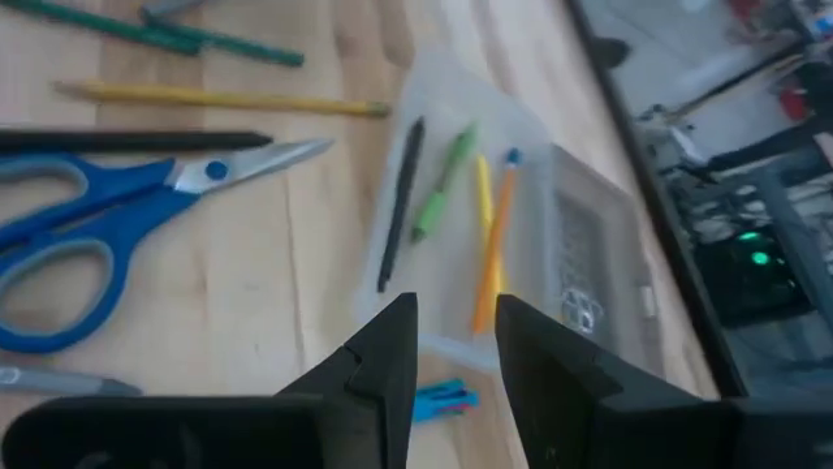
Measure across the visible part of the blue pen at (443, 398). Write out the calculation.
Actual span ≈ 1.8 cm
Opposite edges: (439, 381), (447, 414)
Span in pixels = √((447 - 439)² + (414 - 381)²) = 34 px
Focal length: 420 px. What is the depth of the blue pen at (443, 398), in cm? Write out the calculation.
Distance = focal length × actual span / span in pixels = 420 × 1.8 / 34 = 22.2 cm
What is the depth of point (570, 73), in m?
0.54
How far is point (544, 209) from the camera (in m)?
0.32
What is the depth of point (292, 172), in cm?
24.5
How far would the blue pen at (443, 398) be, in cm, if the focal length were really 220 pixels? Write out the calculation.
Distance = focal length × actual span / span in pixels = 220 × 1.8 / 34 = 11.6 cm
